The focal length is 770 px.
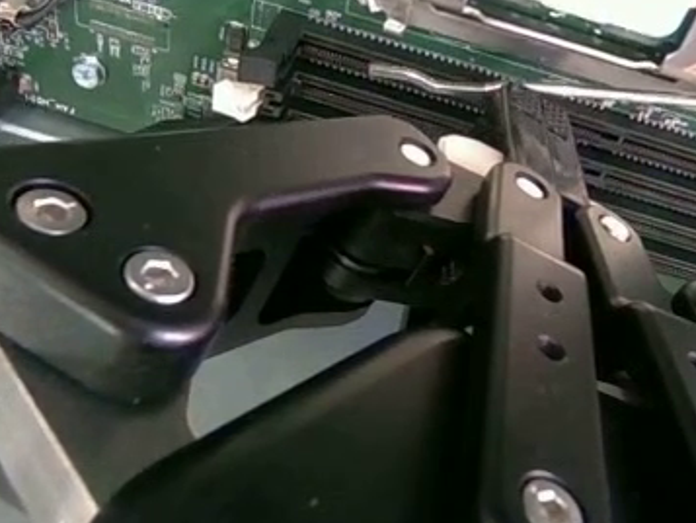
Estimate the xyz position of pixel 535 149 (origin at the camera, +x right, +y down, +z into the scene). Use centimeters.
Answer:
(3.4, -2.0, 13.6)

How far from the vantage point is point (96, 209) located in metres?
0.081

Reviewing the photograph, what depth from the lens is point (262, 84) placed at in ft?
0.497

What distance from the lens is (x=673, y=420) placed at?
0.274 ft

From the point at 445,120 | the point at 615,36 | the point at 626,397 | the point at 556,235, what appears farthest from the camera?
the point at 445,120

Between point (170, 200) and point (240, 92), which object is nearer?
point (170, 200)

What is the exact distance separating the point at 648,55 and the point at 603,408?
0.270 ft

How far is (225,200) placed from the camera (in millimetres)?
89

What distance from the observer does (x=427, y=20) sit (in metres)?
0.150

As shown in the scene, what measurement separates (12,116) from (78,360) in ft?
0.462

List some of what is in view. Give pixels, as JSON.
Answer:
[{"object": "thin wire locking lever", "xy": [425, 82]}]

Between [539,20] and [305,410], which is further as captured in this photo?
[539,20]

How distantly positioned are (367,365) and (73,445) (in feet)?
0.093

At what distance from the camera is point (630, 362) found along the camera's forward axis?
0.320ft

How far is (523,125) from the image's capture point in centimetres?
14.1

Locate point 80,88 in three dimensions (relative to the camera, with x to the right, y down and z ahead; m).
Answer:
(-0.063, -0.041, 0.190)

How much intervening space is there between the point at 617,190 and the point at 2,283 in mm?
131

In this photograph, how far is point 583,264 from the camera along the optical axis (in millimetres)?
117
